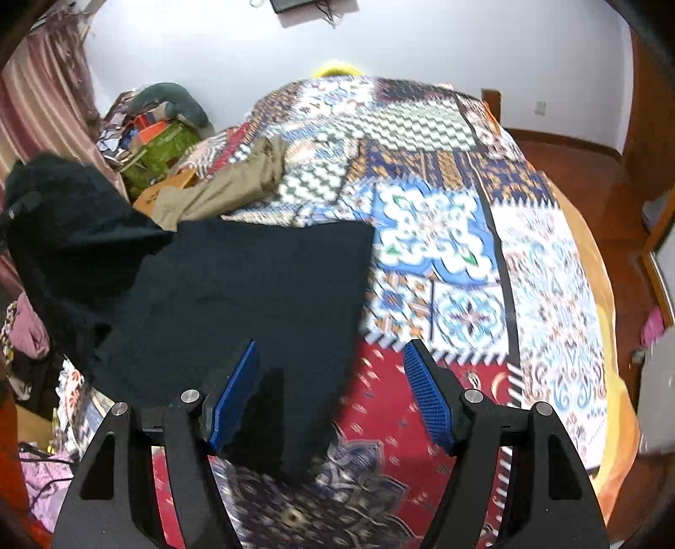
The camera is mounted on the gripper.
What's the distance to the point at 421,392 from the camera position? A rough figure will do.
9 centimeters.
What's the distance to the point at 421,350 from the camera position? A rough figure will do.
10 centimeters.
What's the distance to the point at 349,255 from the camera position? A rough figure will do.
21 centimeters.
What's the distance to the point at 450,323 from the camera position? A rough figure will do.
19 centimeters.
What's the distance to the point at 503,414 from the camera position? A rough figure will do.
6 centimeters.
